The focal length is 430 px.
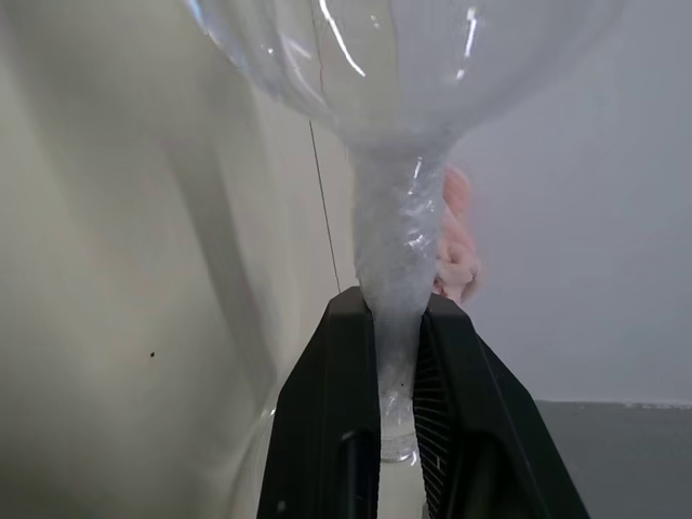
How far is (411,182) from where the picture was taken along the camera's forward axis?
7.0 cm

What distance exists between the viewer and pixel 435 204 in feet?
0.240

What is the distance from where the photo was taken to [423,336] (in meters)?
0.077

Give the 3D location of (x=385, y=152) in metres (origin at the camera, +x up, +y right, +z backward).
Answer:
(0.017, 0.007, -0.067)

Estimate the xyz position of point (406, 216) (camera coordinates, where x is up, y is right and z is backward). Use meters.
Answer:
(0.007, 0.011, -0.071)

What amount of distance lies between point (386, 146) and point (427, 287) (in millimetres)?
27

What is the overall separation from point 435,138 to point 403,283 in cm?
2.5

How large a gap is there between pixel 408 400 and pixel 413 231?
0.036 m

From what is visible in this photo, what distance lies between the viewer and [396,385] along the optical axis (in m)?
0.084

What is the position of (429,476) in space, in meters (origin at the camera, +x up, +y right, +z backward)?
(-0.036, 0.014, -0.069)

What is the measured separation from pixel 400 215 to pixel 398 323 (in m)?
0.021

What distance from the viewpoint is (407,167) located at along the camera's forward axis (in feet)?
0.225

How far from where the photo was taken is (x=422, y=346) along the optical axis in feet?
0.256

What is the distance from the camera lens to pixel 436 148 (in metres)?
0.067

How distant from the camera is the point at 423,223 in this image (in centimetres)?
7.2

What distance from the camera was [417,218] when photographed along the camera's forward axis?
72 mm
